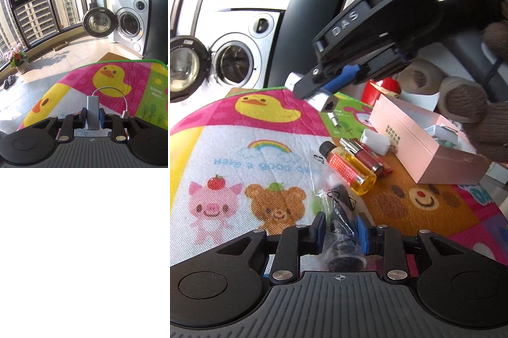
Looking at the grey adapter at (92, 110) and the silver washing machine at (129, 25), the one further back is the silver washing machine.
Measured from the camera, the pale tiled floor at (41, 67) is 5 feet away.
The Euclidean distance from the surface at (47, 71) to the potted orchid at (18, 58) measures 2 feet.
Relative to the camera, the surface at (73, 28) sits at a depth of 6 feet.
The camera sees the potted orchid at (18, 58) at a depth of 4 feet.
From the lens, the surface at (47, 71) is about 4 feet away.
